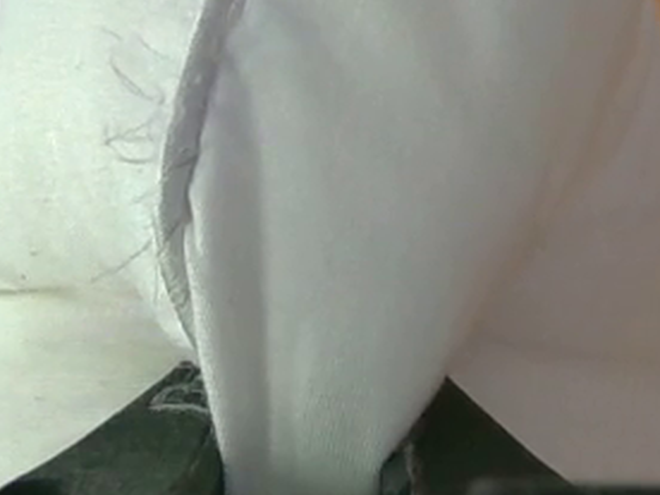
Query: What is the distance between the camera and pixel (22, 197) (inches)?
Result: 5.1 inches
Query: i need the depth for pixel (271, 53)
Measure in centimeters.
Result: 10.6 centimeters
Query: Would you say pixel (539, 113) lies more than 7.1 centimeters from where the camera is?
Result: Yes
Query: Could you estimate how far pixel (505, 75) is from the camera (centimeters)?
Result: 10.9 centimeters
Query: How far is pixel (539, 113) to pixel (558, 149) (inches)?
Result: 0.2 inches
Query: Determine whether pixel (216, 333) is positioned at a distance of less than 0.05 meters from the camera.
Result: No
